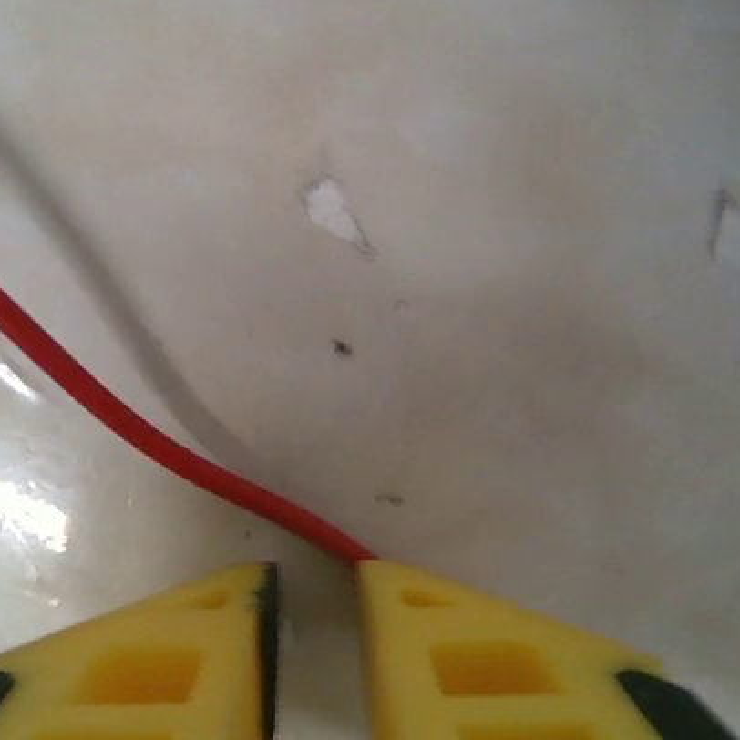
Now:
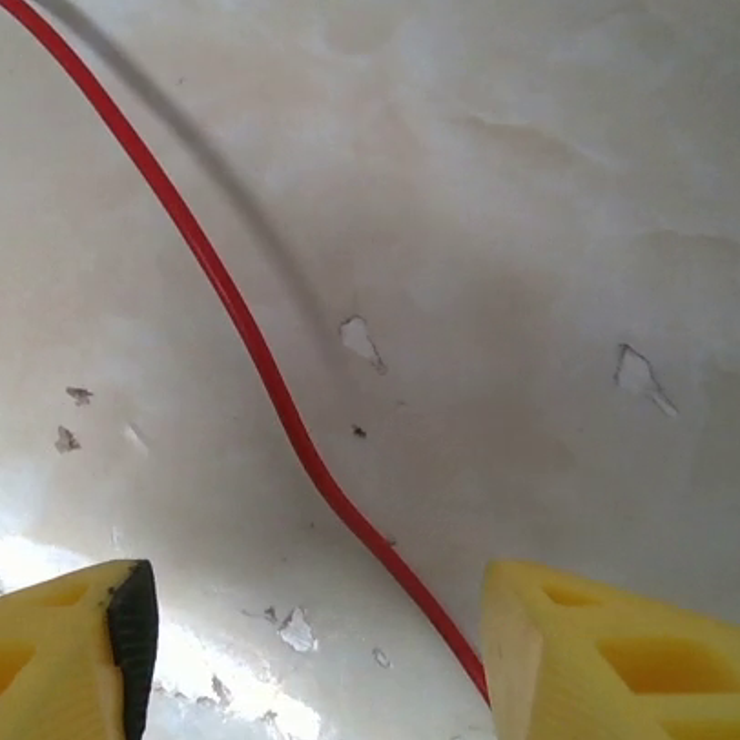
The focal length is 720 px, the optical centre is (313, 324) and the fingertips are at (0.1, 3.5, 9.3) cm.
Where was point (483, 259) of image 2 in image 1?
[514, 77]
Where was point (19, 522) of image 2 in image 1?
out of view
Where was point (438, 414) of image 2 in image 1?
[456, 315]
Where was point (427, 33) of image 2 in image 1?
out of view
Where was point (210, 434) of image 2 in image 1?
[124, 368]
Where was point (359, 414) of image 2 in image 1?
[341, 323]
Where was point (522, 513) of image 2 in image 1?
[578, 447]
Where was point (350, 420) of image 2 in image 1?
[329, 332]
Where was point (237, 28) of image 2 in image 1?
out of view
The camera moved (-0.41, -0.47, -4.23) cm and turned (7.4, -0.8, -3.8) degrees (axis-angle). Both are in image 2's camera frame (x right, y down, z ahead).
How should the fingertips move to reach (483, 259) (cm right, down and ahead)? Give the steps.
In image 1: (514, 77)
Lens distortion: small
Corrected for the turn = (514, 77) rotated by (-7.4, 0.8, 3.8) degrees = (530, 190)
Parallax in y = 190 − 259 = -69 px
Pixels from centre = 190 − 324 = -134 px
Depth = (focal length × move down − pixels from centre × move ahead) ÷ parallax = (720 × (-0.47) − (-134) × (-4.23)) ÷ (-69) = (-338.4 − 566.82) ÷ (-69) = -905.22 ÷ (-69) = 13.1 cm
Right of the camera = (x − centre x) × depth ÷ focal length = (483 − 313) × 13.1 ÷ 720 = 3.1 cm
Down from the camera = (y − centre y) × depth ÷ focal length = (259 − 324) × 13.1 ÷ 720 = -1.2 cm
From the fingertips = (right, down, depth) − fingertips = (3.1, -1.2, 13.1) − (0.1, 3.5, 9.3) = (3.0, -4.7, 3.8) cm
Between the fingers? no
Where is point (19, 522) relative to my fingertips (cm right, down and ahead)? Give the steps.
In image 1: out of view, so can't triangulate
Estimated depth ≈ 12.8 cm
Right of the camera = (x − centre x) × depth ÷ focal length = (19 − 313) × 12.8 ÷ 720 = -5.2 cm
Down from the camera = (y − centre y) × depth ÷ focal length = (522 − 324) × 12.8 ÷ 720 = 3.5 cm
From the fingertips = (right, down, depth) − fingertips = (-5.2, 3.5, 12.8) − (0.1, 3.5, 9.3) = (-5.3, 0.0, 3.5) cm
Between the fingers? no
